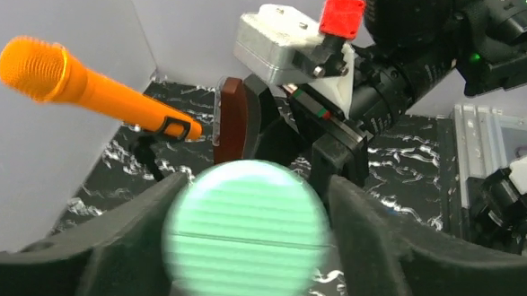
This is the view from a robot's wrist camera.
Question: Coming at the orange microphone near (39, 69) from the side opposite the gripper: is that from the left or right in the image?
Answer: Left.

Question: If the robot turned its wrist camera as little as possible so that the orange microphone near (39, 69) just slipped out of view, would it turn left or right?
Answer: Right.

